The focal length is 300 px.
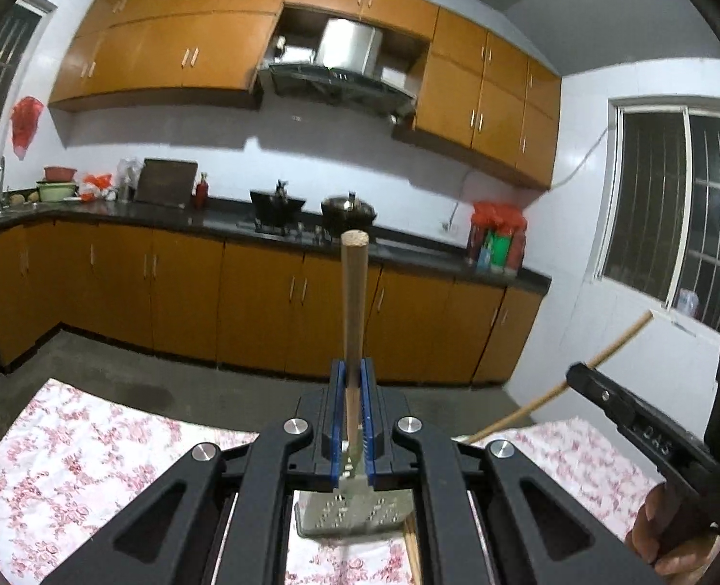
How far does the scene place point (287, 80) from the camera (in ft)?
4.16

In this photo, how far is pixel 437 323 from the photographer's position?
1.61 metres

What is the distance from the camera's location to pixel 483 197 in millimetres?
2028

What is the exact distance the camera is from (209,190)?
5.330 feet

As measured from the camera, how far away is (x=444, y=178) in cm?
192.9

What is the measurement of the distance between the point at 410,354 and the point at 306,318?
0.62 metres

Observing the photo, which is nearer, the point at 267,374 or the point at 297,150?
the point at 267,374

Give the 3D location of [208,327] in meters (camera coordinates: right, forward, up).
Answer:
(-0.757, 1.346, -0.174)

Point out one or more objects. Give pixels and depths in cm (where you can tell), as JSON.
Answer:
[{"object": "single round wooden chopstick", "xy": [353, 307]}, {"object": "steel range hood", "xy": [339, 71], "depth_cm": 117.2}, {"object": "red plastic bag", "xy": [495, 218], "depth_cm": 186.4}, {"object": "dark stone counter", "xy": [402, 249]}]

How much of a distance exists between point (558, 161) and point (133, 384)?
115.30 inches

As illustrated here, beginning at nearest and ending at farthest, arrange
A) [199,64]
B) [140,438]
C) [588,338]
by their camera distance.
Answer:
[140,438], [199,64], [588,338]

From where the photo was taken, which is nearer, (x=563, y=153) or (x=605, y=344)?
(x=605, y=344)

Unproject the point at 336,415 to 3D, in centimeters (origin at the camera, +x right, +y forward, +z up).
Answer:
(-0.7, 8.8, -3.8)

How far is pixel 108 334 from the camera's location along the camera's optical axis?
4.012ft

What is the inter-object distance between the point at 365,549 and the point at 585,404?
1.65 metres

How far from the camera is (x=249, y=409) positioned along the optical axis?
1.24 m

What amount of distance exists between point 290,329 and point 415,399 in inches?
32.39

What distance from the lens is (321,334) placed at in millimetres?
1489
